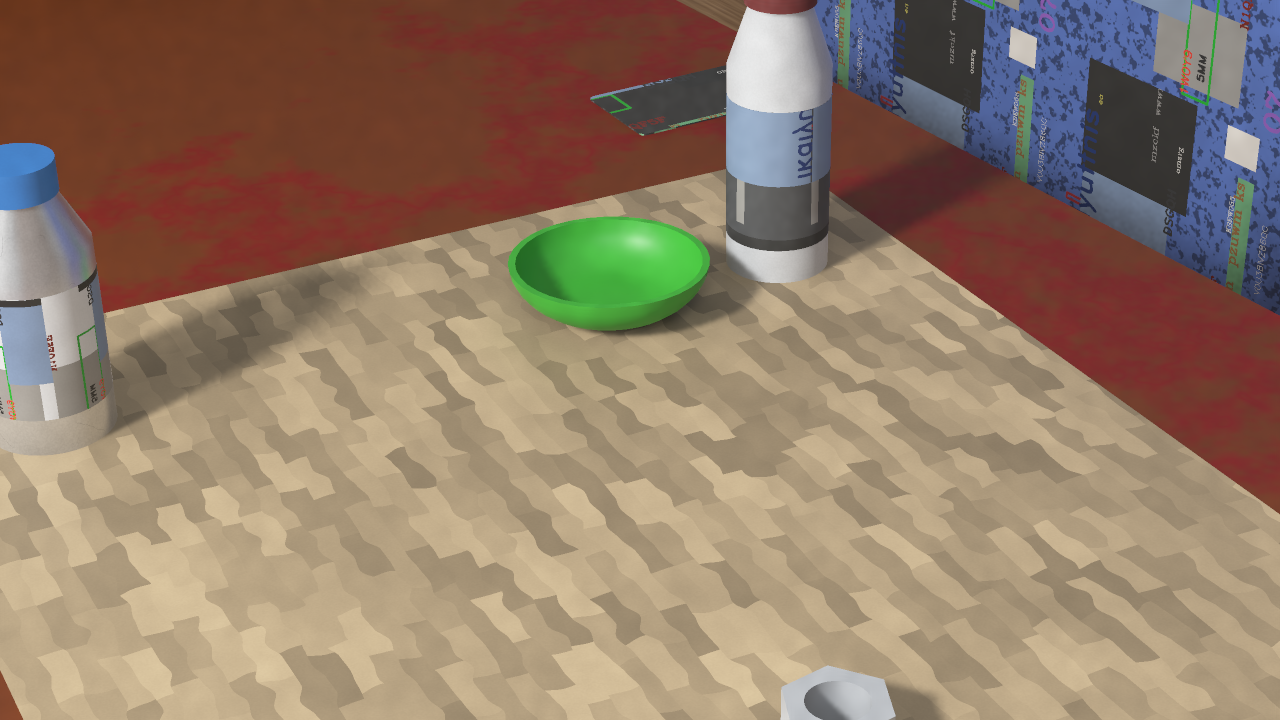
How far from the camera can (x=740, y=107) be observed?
976 millimetres

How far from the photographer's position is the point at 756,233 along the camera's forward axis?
0.998m

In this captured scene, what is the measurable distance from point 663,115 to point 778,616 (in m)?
0.421

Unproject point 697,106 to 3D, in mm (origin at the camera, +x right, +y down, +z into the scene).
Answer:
(28, -124, 1171)

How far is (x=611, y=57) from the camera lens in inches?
48.45

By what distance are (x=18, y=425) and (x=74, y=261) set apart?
2.71 inches

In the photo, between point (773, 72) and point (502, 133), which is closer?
point (773, 72)

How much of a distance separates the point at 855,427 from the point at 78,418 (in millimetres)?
291

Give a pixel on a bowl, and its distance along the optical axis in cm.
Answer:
(609,271), 100.8 cm

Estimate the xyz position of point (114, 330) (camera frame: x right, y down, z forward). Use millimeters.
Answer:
(-215, -12, 978)

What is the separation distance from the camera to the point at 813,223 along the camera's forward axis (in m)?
0.999

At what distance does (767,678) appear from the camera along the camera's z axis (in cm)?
76.6

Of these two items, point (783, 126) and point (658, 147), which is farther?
point (658, 147)

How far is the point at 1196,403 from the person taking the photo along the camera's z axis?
0.915m

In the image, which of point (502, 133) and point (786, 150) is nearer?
point (786, 150)

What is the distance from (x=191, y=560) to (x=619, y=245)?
263 mm

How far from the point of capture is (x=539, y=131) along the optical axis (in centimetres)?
114.9

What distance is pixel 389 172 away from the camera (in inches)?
43.73
